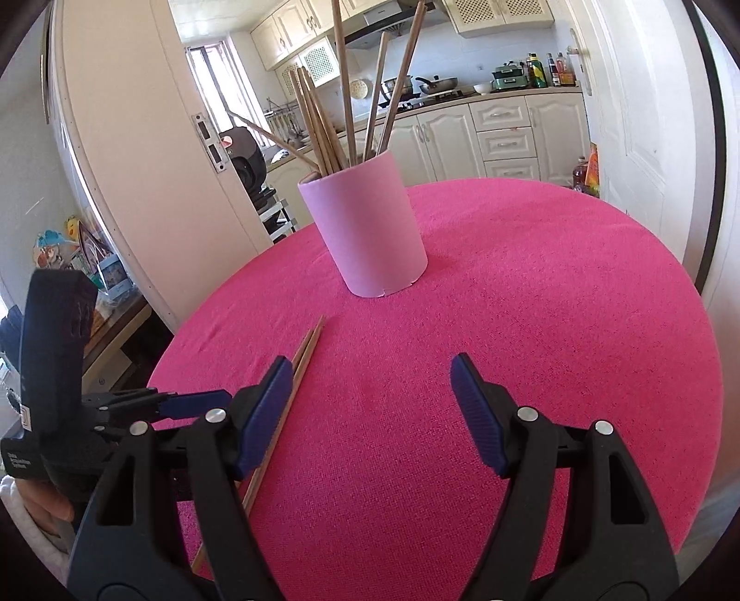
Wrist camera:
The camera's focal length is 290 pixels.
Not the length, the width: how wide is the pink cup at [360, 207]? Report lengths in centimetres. It measures about 7 centimetres.
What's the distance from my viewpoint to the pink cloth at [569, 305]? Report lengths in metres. 0.15 metres from the camera.
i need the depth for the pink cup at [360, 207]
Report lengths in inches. 8 inches, roughly.
